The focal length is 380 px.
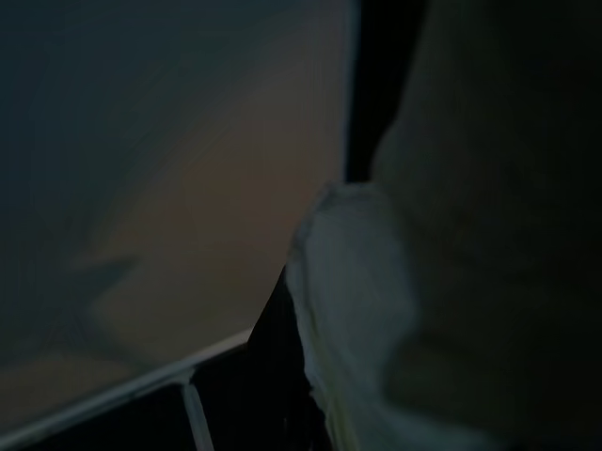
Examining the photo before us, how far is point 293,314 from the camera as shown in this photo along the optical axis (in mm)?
73

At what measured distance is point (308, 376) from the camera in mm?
71
